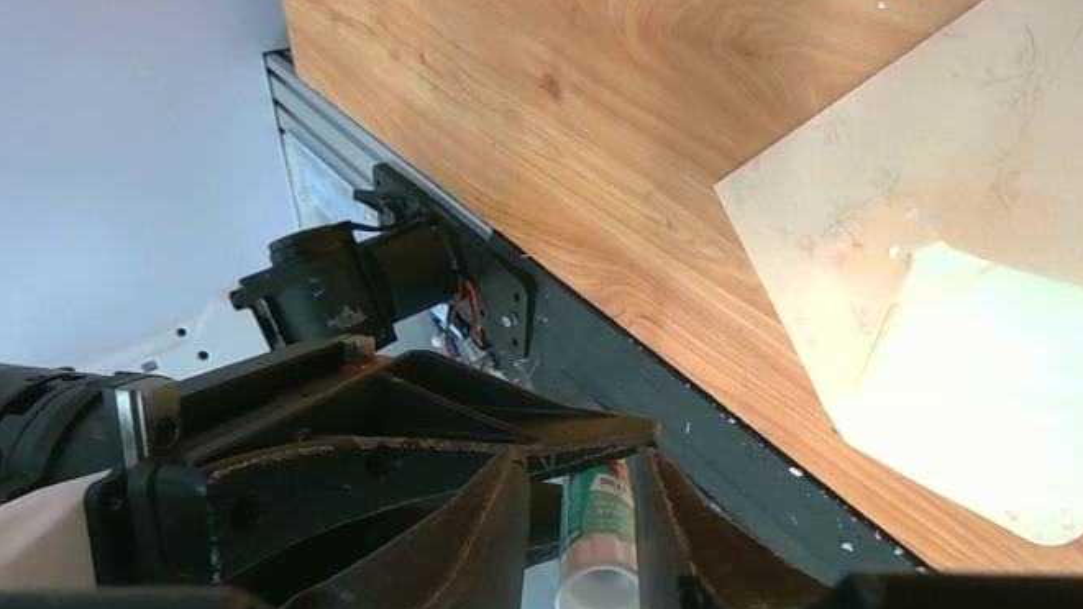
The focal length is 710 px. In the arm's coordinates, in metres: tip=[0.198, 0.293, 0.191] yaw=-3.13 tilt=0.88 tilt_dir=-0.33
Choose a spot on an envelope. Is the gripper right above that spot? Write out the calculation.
Envelope: pixel (990, 224)
Where the gripper would land: (952, 228)
Gap right in the image ≈ 0.011 m
Gap up in the image ≈ 0.006 m
Image right, in the arm's axes = (cos(yaw), sin(yaw)) = (cos(-3.13), sin(-3.13)) = (-1.000, -0.012)
Image up, in the arm's axes = (-sin(yaw), cos(yaw)) = (0.012, -1.000)
Move = gap right * image right + gap up * image up = 0.011 * (-1.000, -0.012) + 0.006 * (0.012, -1.000) = (-0.011, -0.006) m
Goal = tip + move = (0.198, 0.293) + (-0.011, -0.006) = (0.187, 0.287) m
Length of the move = sqrt((-0.011)^2 + (-0.006)^2) = 0.013 m
Lined up (within 0.02 m)? 0.013 < 0.02, so yes
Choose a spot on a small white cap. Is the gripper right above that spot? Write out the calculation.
Small white cap: pixel (599, 591)
Where the gripper would land: (952, 228)
Gap right in the image ≈ 0.021 m (measured in the arm's xy plane; from this camera angle, the point appears left of the landing spot)
Gap up in the image ≈ -0.018 m
Image right, in the arm's axes = (cos(yaw), sin(yaw)) = (cos(-3.13), sin(-3.13)) = (-1.000, -0.012)
Image up, in the arm's axes = (-sin(yaw), cos(yaw)) = (0.012, -1.000)
Move = gap right * image right + gap up * image up = 0.021 * (-1.000, -0.012) + (-0.018) * (0.012, -1.000) = (-0.021, 0.018) m
Goal = tip + move = (0.198, 0.293) + (-0.021, 0.018) = (0.177, 0.311) m
Length of the move = sqrt((-0.021)^2 + 0.018^2) = 0.028 m
Lined up (within 0.02 m)? 0.028 >= 0.02, so no
